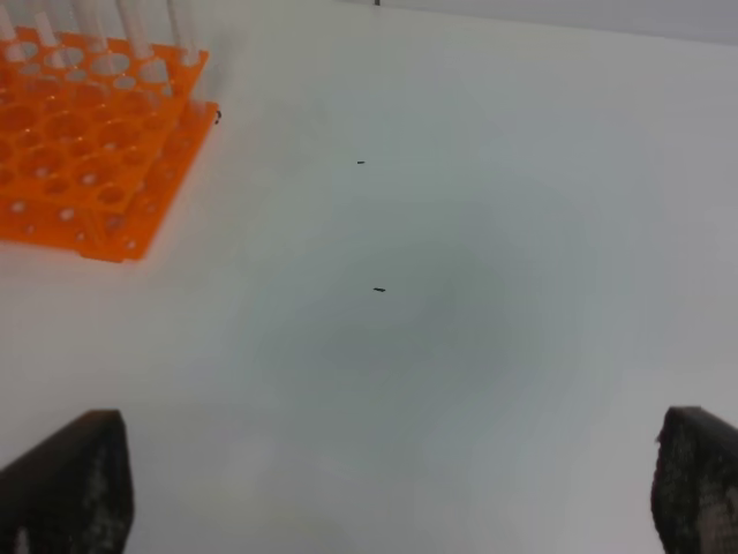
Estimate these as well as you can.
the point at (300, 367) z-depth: 43 centimeters
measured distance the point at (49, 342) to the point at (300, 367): 16 centimeters
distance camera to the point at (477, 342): 45 centimeters
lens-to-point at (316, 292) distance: 47 centimeters
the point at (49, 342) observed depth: 44 centimeters
